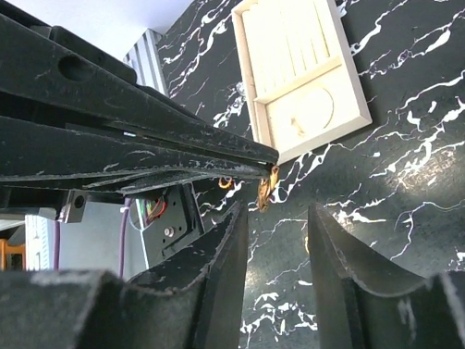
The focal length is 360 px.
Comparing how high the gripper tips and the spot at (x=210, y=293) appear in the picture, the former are higher.
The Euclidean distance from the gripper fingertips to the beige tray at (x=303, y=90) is 295 millimeters.
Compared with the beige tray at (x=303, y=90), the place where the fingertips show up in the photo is lower.
